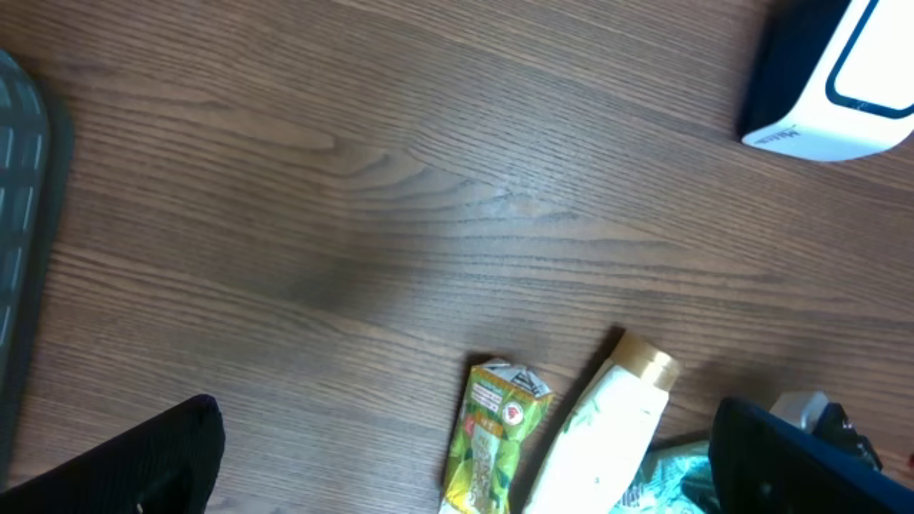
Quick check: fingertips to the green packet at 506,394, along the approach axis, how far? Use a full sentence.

Moving straight along its axis, the tool tip reaches the level of the green packet at 506,394 after 6.8 inches.

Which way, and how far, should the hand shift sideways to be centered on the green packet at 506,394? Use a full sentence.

To line the gripper up with the green packet at 506,394, it needs to move 1.3 inches to the right.

